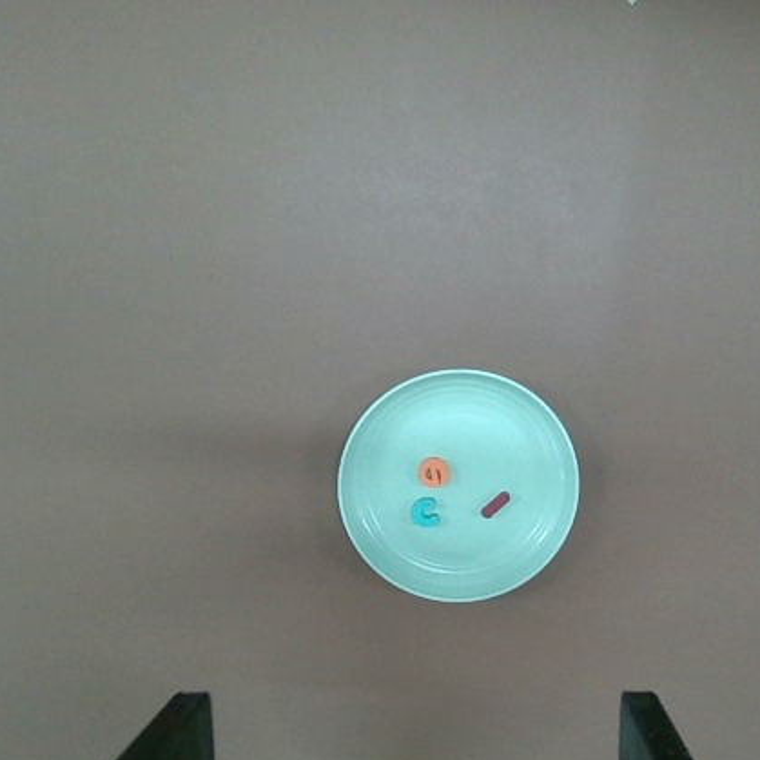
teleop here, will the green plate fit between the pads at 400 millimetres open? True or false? True
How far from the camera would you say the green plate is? Roughly 590 millimetres
